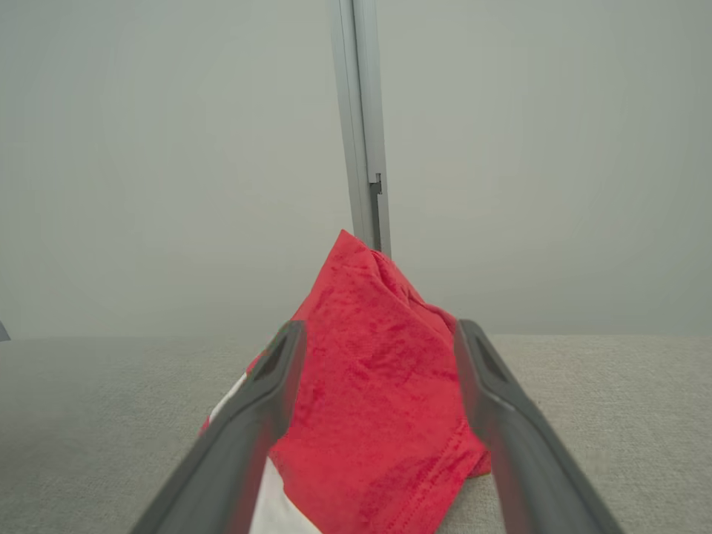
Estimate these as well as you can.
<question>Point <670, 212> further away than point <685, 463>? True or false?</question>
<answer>True.</answer>
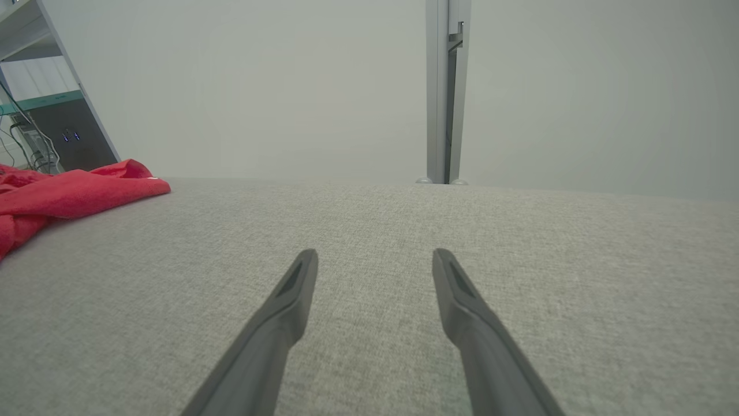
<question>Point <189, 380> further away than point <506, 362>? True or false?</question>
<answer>True.</answer>
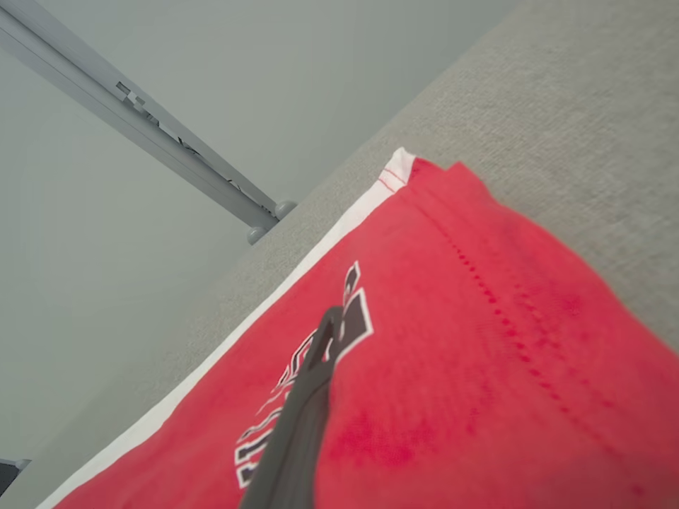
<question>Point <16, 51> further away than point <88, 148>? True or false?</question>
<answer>False.</answer>
